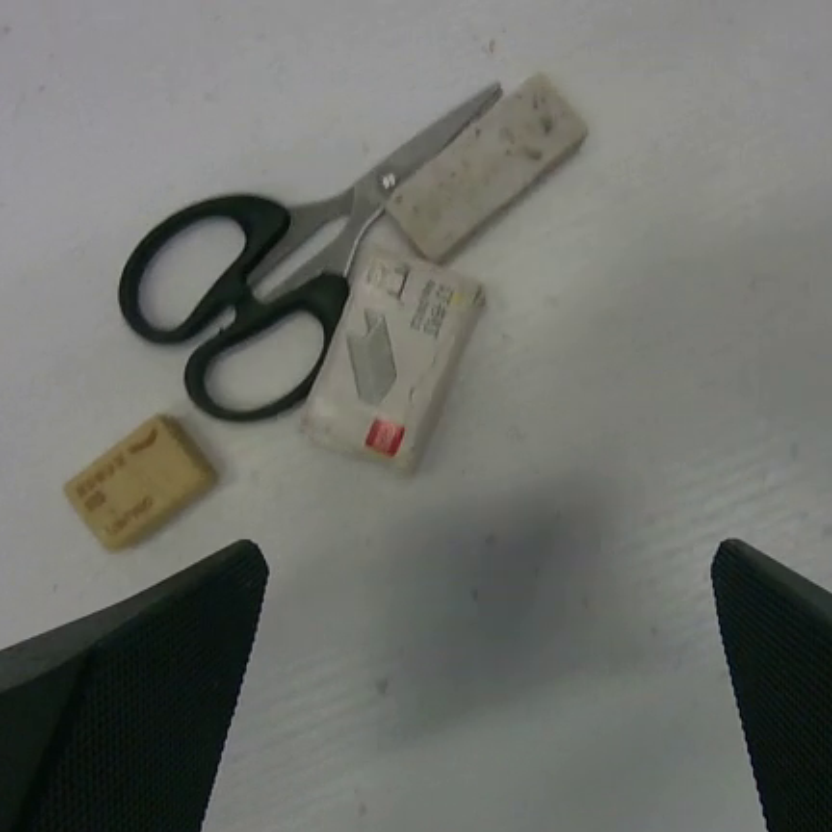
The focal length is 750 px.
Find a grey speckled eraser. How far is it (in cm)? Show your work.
Location: (490, 166)
Opposite edges: (407, 235), (567, 100)
Apparent size = √((567 − 407)² + (235 − 100)²) = 209 px
Physical size ≈ 5.5 cm
Distance from the camera = focal length × physical size / apparent size = 750 × 5.5 / 209 = 19.7 cm
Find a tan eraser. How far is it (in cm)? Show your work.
Location: (139, 484)
Opposite edges: (84, 525), (194, 443)
Apparent size = √((194 − 84)² + (525 − 443)²) = 137 px
Physical size ≈ 3.4 cm
Distance from the camera = focal length × physical size / apparent size = 750 × 3.4 / 137 = 18.6 cm
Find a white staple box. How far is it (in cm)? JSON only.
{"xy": [397, 359], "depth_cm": 19.0}
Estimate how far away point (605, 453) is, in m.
0.21
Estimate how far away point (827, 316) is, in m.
0.21
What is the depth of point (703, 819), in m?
0.21
